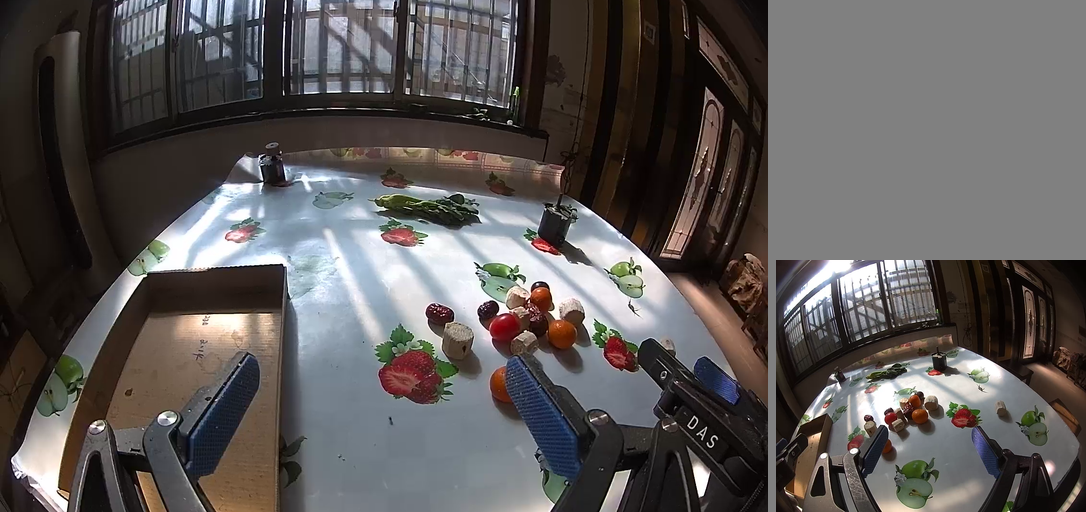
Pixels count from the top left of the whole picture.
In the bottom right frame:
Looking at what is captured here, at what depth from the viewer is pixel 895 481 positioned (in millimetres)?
159

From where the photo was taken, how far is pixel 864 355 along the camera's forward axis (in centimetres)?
118.4

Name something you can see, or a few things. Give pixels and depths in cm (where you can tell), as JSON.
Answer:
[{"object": "wooden seat", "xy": [1064, 415]}, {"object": "dark cup", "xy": [939, 361], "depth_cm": 45.0}]

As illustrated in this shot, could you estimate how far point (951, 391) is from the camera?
34.7 cm

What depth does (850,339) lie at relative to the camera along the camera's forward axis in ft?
3.810

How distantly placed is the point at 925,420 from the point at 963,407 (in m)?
0.102

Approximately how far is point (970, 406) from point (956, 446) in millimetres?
116

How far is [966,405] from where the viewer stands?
0.289 m

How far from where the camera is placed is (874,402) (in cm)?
36.0

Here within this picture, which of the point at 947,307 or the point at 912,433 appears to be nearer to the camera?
the point at 912,433

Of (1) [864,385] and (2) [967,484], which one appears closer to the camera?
(2) [967,484]

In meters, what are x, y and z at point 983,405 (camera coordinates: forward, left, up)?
(0.276, -0.136, -0.029)

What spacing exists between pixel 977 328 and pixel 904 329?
891 mm

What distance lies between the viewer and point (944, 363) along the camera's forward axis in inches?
18.16

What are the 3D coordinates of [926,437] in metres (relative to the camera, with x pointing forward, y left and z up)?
(0.233, 0.006, -0.090)

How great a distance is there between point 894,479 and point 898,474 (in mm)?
13

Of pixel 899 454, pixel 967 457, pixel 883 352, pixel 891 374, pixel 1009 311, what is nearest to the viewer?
pixel 967 457

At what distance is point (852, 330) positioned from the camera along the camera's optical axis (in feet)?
3.647
